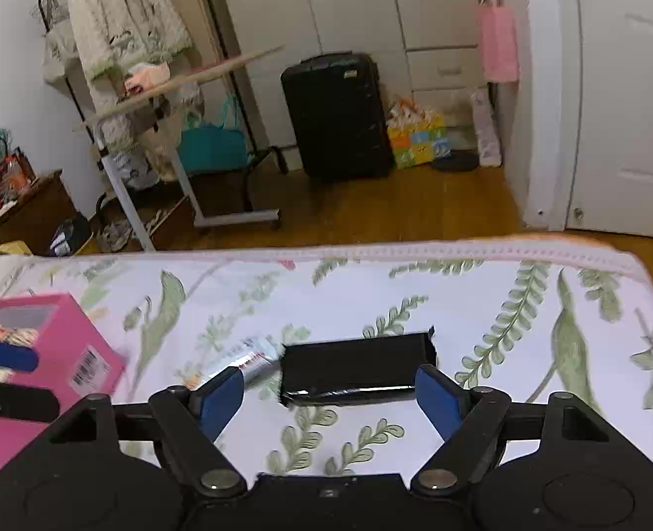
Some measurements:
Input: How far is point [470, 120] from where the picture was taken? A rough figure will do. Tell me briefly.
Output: Its depth is about 1489 mm.
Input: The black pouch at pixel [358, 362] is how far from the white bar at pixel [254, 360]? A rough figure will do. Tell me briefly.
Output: approx 87 mm
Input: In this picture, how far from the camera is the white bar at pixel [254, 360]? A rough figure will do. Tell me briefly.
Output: 293 mm.
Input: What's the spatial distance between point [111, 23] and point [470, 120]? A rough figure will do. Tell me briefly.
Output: Around 1609 mm.
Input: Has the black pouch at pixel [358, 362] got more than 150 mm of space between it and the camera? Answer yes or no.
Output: Yes
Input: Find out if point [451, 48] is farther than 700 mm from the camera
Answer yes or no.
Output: Yes
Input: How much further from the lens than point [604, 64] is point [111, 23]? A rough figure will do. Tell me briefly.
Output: Approximately 387 mm.
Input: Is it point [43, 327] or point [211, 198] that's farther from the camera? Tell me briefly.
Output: Point [211, 198] is deeper.
